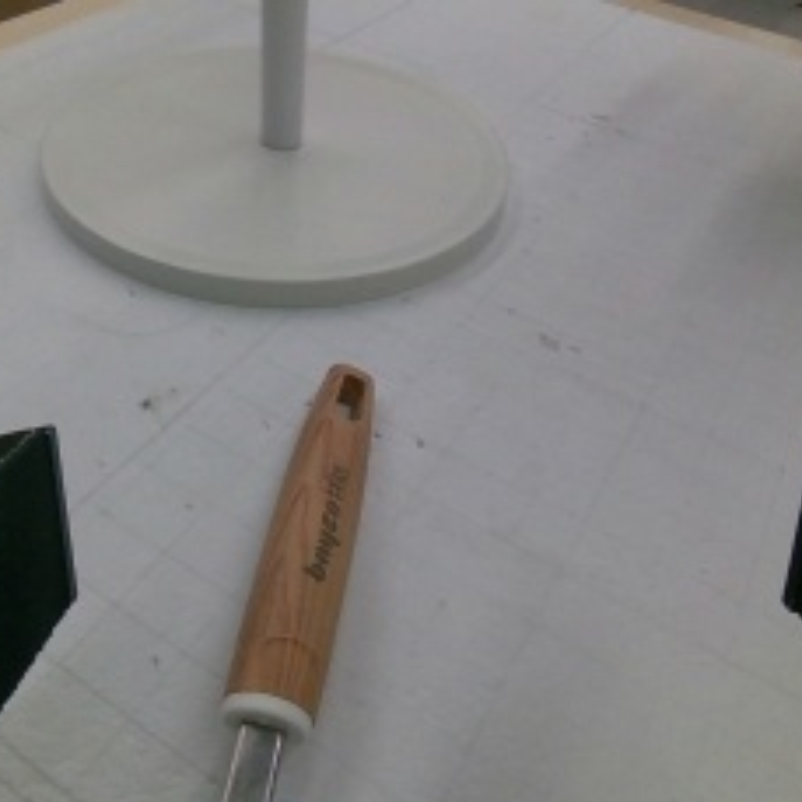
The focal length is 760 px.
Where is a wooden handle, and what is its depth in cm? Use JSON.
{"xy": [288, 625], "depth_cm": 17.3}
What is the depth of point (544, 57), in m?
0.467
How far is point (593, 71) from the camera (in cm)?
46.0
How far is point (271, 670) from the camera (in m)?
0.165
